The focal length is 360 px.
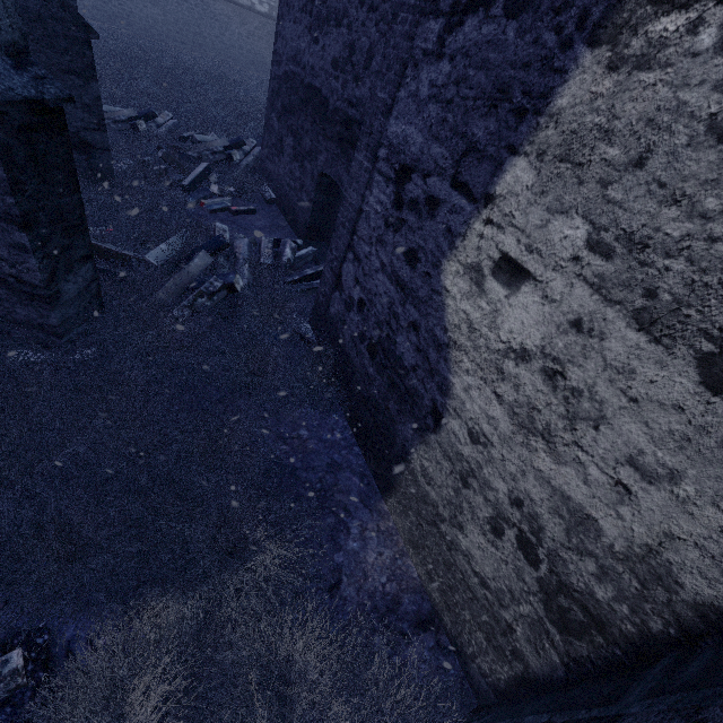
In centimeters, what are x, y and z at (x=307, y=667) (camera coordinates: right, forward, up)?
(-32, 216, -183)

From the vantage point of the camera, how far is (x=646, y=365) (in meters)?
1.56

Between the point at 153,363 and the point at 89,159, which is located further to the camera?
the point at 89,159

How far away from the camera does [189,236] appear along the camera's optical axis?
5.15 metres

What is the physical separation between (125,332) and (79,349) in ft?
1.27

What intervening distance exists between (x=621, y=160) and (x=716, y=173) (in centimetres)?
36

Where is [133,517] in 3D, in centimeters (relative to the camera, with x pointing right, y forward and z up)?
(-153, 243, -105)

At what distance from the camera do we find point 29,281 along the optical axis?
2896 mm

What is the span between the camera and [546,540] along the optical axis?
202 cm

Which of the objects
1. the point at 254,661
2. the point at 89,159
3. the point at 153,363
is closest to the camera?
the point at 254,661

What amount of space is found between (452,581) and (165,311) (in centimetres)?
366

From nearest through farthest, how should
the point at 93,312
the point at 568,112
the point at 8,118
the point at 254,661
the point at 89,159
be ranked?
1. the point at 568,112
2. the point at 254,661
3. the point at 8,118
4. the point at 93,312
5. the point at 89,159

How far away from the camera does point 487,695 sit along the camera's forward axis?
2.47 meters

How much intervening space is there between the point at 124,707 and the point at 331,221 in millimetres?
6563

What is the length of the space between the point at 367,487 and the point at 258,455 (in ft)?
3.67

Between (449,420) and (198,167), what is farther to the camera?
(198,167)

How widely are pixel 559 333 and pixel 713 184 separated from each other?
0.79 m

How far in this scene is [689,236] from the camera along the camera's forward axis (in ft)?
4.62

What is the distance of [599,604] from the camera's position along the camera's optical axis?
1.79 meters

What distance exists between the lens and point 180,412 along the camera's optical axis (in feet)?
11.0

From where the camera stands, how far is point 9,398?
2.89 m

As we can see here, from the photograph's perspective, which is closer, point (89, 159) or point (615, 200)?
point (615, 200)

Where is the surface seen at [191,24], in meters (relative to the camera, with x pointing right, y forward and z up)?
(-9.42, 20.03, 18.69)
